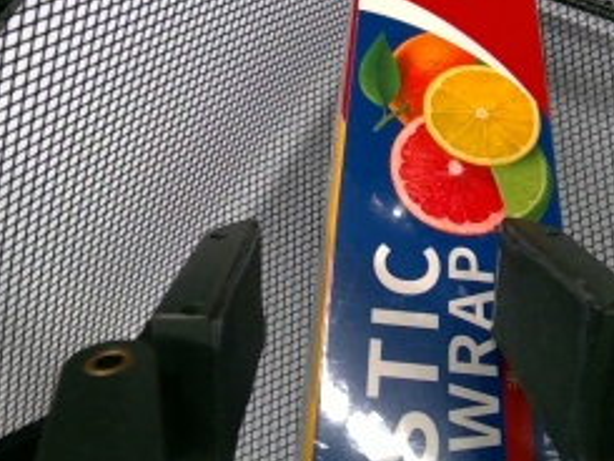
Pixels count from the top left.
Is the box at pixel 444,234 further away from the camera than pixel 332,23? no
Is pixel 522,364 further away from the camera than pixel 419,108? no
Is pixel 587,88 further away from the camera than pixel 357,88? yes
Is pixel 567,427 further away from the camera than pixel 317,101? no
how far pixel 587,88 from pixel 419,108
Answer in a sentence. Pixel 587,88 and pixel 419,108 sit about 13.4 cm from each other.
